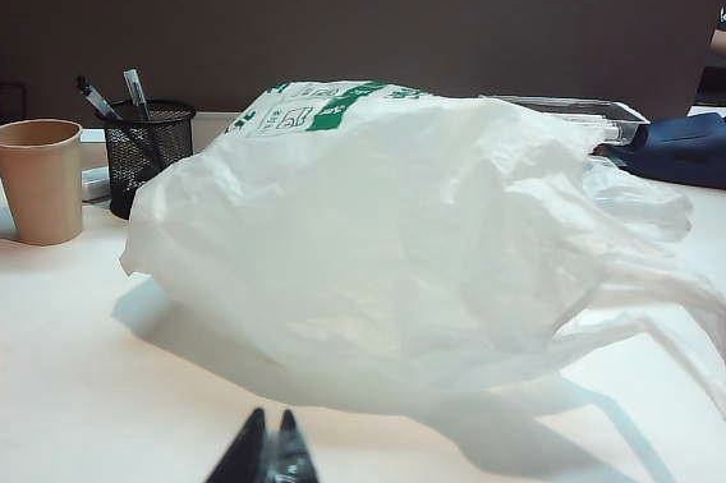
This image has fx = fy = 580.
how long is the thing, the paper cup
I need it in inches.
Roughly 4.3 inches.
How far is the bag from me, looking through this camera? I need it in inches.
Roughly 12.4 inches.
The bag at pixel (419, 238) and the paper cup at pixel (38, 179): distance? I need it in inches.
Roughly 12.9 inches.
